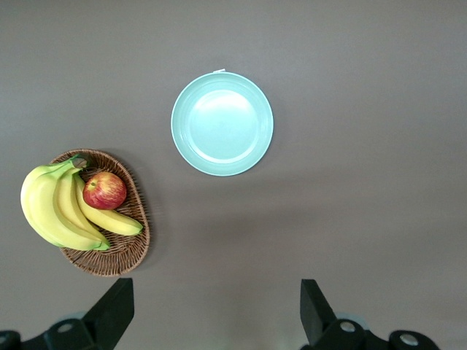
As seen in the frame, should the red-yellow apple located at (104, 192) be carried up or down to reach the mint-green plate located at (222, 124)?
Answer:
up
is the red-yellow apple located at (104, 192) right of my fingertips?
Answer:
No
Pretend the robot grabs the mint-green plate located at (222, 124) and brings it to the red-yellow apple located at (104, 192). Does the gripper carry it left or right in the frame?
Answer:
left
